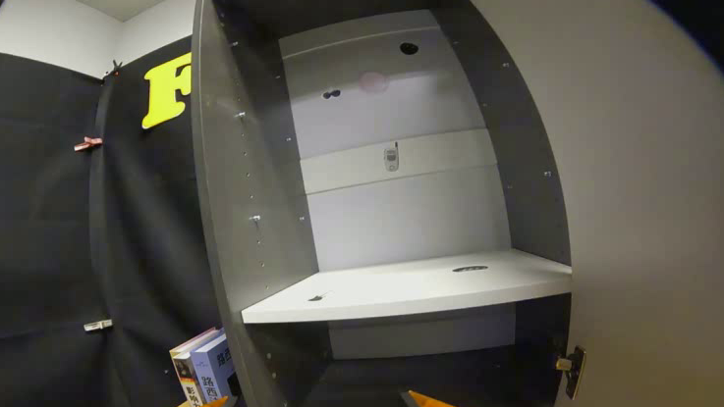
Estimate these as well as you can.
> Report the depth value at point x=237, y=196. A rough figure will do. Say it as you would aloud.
thirty-three centimetres
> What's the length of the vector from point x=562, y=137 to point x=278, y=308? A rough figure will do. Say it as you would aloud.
thirty-three centimetres
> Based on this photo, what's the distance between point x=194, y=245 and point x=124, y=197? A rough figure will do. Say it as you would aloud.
thirty-four centimetres
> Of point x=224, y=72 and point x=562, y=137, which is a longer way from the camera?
point x=224, y=72
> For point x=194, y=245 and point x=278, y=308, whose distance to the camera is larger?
point x=194, y=245
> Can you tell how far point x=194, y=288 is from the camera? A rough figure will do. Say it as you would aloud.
seventy-one centimetres
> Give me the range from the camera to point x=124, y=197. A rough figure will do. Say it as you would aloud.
seventy-eight centimetres
